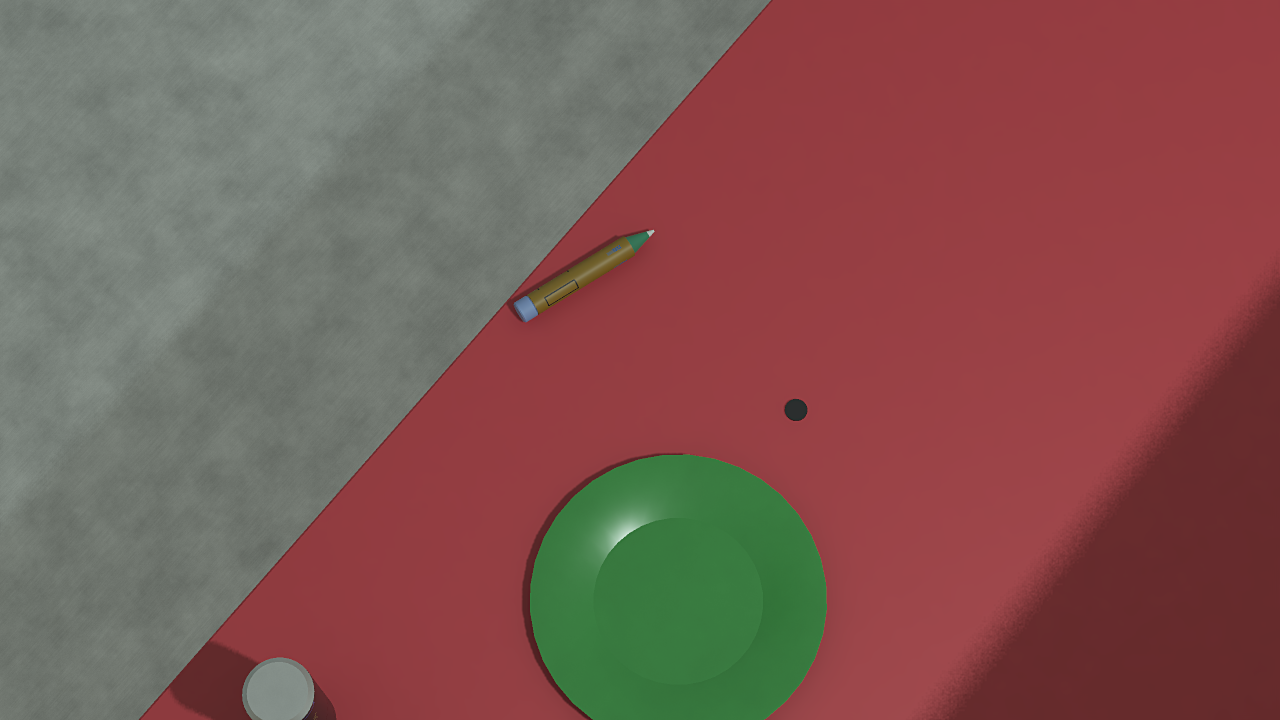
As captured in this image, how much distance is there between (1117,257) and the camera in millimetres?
2039

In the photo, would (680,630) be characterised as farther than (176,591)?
No

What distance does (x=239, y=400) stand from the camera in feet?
8.896

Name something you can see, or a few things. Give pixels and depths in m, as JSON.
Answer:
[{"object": "coin", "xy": [796, 410], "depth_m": 2.000}]

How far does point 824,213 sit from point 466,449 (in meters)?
0.358

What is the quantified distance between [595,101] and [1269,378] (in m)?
1.035

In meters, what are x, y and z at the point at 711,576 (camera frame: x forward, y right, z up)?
(1.956, 0.057, -0.172)

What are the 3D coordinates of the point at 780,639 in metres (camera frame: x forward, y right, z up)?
(1.934, 0.111, -0.220)

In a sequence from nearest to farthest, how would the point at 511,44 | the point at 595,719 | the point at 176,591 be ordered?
the point at 595,719 → the point at 176,591 → the point at 511,44

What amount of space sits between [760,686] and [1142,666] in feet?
0.990

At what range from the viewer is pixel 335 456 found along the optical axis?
2.691 metres

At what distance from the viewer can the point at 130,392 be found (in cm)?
271.6

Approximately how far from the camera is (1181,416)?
1.997 meters

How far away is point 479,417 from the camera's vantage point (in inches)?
78.86

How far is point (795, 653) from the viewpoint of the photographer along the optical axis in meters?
1.928

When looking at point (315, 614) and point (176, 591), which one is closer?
point (315, 614)

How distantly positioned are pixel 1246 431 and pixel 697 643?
479mm

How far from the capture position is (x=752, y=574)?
6.419 feet
